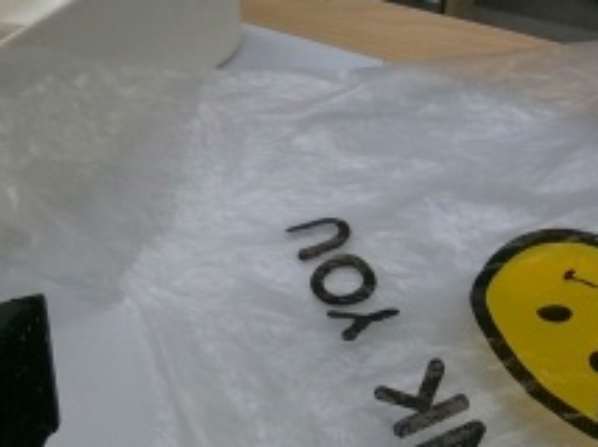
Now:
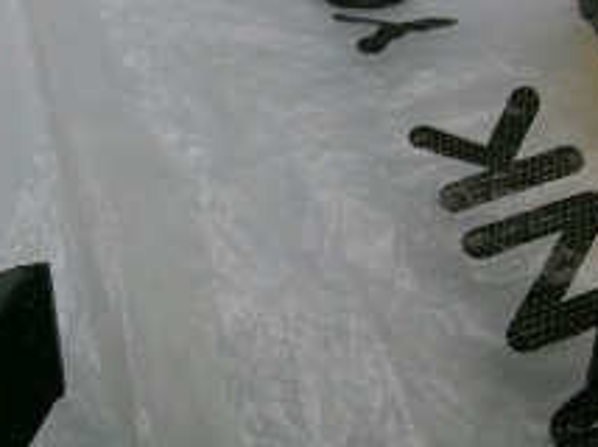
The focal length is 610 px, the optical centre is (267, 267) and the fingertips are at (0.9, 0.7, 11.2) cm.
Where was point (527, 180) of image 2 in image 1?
[439, 416]
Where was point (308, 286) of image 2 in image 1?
out of view
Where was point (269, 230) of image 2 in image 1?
out of view
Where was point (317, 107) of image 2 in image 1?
[322, 376]
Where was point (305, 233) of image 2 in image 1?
out of view
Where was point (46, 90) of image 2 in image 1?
[162, 371]
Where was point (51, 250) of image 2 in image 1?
out of view
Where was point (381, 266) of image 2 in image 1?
out of view
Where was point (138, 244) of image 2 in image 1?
out of view
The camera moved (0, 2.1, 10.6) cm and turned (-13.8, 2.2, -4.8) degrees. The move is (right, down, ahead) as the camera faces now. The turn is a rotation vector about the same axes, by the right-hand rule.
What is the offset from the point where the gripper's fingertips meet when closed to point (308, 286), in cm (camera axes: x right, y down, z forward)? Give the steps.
Match in image 1: out of view, so can't triangulate
Estimated depth ~ 11.9 cm
Right of the camera = (x - centre x) * depth / focal length = (308 - 267) * 11.9 / 610 = 0.8 cm
Down from the camera = (y - centre y) * depth / focal length = (286 - 267) * 11.9 / 610 = 0.4 cm
Offset = (right, down, depth) - fingertips = (0.8, 0.4, 11.9) - (0.9, 0.7, 11.2) = (-0.1, -0.3, 0.7) cm
Would the fingertips close on that exact spot? maybe
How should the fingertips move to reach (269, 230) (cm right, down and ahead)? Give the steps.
Match in image 1: out of view, so can't triangulate
Estimated depth ~ 12.6 cm
Right of the camera = (x - centre x) * depth / focal length = (269 - 267) * 12.6 / 610 = 0.0 cm
Down from the camera = (y - centre y) * depth / focal length = (230 - 267) * 12.6 / 610 = -0.8 cm
Offset = (right, down, depth) - fingertips = (0.0, -0.8, 12.6) - (0.9, 0.7, 11.2) = (-0.9, -1.5, 1.4) cm
Would the fingertips close on that exact spot? no
